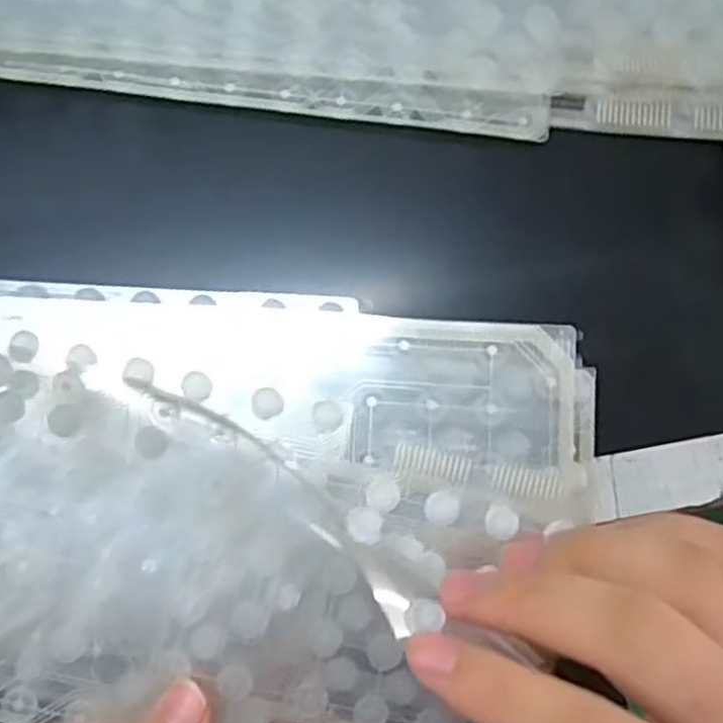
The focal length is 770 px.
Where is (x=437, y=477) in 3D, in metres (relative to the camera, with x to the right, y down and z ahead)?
(0.023, 0.038, 0.240)

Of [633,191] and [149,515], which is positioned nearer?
[149,515]

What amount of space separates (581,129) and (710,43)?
0.050 meters

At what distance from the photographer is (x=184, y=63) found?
0.884 feet

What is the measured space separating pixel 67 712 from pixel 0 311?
129mm

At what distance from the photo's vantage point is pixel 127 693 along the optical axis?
0.220 meters

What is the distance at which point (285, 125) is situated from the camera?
273 mm

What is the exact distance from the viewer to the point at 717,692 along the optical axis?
0.546 ft

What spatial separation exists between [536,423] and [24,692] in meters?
0.179

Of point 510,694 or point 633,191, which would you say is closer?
point 510,694

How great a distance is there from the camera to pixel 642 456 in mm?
252

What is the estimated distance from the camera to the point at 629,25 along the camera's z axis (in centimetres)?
27.8

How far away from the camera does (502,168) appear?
0.275 meters

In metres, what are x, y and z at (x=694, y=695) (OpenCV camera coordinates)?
(0.072, 0.074, 0.165)

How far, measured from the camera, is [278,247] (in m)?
0.285

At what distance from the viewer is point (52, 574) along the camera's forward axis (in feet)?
0.737

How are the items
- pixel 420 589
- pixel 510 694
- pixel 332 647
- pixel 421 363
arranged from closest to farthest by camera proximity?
pixel 510 694 < pixel 420 589 < pixel 332 647 < pixel 421 363

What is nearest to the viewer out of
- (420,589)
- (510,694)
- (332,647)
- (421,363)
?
(510,694)

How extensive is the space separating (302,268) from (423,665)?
15.6 centimetres

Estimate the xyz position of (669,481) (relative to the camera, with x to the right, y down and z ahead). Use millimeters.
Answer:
(99, 41, 251)

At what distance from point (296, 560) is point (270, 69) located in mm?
165

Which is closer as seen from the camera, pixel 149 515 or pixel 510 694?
pixel 510 694

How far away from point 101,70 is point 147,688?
0.205m
